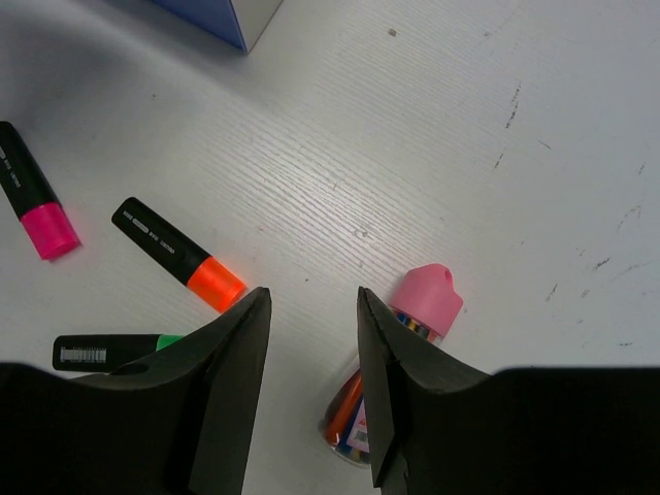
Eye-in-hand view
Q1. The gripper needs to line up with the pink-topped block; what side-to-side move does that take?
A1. It comes to 6.4 cm right.

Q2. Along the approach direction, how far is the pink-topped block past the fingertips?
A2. 5.6 cm along the approach axis.

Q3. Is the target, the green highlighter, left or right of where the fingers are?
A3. Left, as far as I can tell.

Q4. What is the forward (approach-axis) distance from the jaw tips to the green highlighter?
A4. I'd say 3.7 cm.

